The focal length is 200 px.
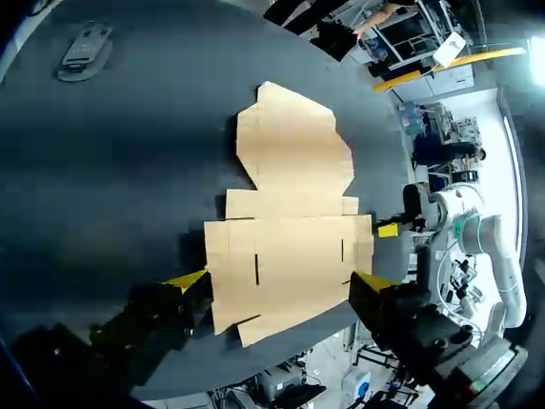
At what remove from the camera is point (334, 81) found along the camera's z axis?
411 millimetres

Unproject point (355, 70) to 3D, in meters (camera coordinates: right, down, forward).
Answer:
(1.106, -1.821, 2.105)

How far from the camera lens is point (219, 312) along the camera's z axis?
21.7 centimetres

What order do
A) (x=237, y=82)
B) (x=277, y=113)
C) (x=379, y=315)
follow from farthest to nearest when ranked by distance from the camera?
(x=277, y=113) > (x=237, y=82) > (x=379, y=315)

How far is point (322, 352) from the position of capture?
1426 mm

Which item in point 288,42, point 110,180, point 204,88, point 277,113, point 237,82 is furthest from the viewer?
point 288,42

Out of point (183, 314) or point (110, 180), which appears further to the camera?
point (110, 180)

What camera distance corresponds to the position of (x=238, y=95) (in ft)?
0.849

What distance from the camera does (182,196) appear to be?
0.211 metres

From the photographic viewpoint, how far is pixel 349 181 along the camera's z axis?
39.1 centimetres

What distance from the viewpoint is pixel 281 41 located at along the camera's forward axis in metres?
0.318

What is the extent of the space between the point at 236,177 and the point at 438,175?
447.5cm

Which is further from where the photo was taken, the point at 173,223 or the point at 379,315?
the point at 173,223

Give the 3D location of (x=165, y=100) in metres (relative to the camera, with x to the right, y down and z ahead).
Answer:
(-0.134, -0.127, 0.199)

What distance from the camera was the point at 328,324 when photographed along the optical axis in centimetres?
34.1

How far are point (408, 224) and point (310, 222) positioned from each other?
9.65 inches

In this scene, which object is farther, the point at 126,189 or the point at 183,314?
the point at 126,189

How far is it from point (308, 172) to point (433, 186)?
14.280 feet

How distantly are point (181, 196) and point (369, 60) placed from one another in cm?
314.7

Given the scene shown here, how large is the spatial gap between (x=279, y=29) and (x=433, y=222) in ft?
1.864

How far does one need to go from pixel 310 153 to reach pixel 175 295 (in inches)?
12.00

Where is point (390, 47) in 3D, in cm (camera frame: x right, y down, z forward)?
(174.7, -238.8, 194.1)

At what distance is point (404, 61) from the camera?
7.060 feet
